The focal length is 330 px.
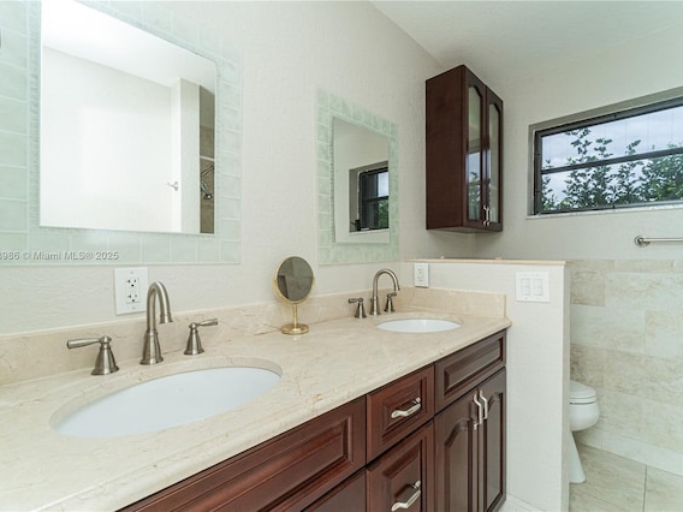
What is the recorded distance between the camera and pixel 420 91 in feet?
6.73

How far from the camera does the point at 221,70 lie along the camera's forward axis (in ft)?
3.71

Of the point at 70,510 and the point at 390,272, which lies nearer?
the point at 70,510

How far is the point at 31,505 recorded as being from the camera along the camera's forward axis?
0.38m

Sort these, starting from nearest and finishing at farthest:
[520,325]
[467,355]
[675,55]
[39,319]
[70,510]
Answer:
[70,510], [39,319], [467,355], [520,325], [675,55]

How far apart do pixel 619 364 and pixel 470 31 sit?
6.96 feet

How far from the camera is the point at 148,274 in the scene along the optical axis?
38.0 inches

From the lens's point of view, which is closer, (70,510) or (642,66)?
(70,510)

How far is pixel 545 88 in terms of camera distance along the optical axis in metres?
2.24

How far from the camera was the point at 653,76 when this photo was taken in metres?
1.86

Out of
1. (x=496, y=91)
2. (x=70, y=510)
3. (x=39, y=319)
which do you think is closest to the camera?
(x=70, y=510)

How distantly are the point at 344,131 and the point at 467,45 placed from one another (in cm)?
113

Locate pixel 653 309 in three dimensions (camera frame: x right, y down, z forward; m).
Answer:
(1.74, 0.30, 1.80)

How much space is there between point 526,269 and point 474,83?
128 centimetres

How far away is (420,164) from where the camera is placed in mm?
2060

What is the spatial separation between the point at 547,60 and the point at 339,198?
180 centimetres

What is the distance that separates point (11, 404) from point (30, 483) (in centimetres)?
35

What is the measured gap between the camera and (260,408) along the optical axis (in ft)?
2.03

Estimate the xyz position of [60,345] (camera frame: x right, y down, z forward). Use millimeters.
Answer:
(-680, 217, 818)

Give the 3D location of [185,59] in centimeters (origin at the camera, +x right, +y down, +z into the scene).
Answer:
(-49, -62, 105)

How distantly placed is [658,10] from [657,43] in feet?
0.76

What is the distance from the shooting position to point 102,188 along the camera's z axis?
90 centimetres
